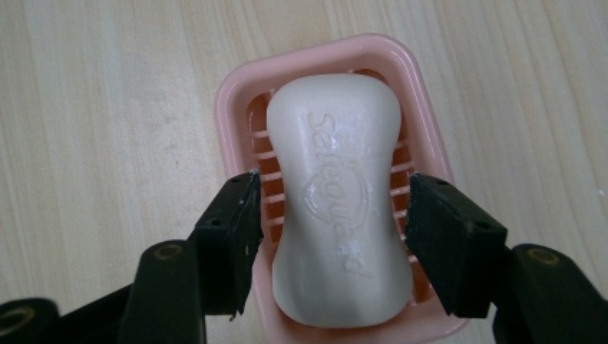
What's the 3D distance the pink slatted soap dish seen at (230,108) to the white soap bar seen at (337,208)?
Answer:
Approx. 6.4 cm.
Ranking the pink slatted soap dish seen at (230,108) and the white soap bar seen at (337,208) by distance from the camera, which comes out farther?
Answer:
The pink slatted soap dish.
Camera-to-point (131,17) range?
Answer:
Approx. 16.4 cm.
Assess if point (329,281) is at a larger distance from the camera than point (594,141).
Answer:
No.
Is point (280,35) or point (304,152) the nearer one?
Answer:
Point (304,152).
